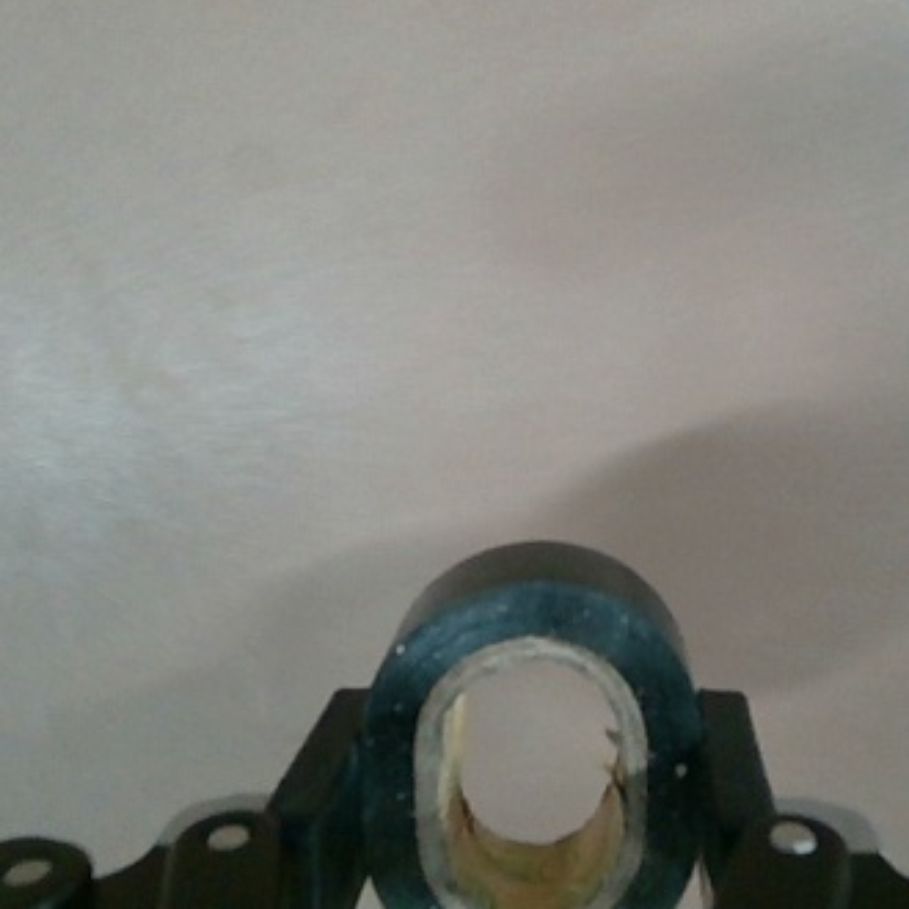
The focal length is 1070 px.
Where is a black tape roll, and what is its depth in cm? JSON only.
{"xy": [585, 902], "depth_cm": 13.9}
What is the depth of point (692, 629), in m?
0.211
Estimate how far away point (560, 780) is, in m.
0.216
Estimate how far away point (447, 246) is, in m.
0.202
